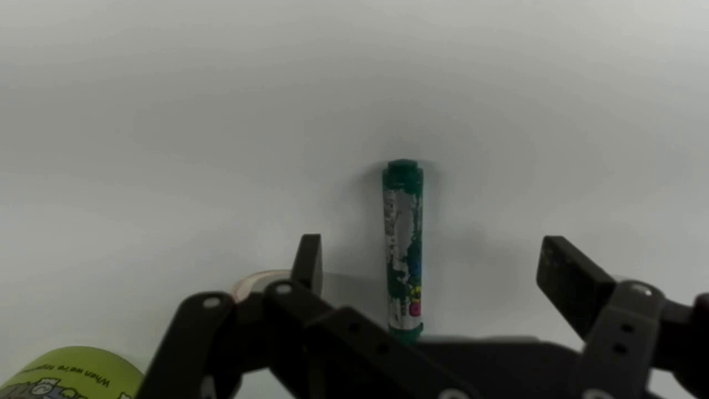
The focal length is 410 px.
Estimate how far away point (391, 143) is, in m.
0.200
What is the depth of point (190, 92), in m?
0.193
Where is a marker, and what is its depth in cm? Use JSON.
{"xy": [404, 244], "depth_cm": 19.7}
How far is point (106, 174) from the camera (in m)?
0.203
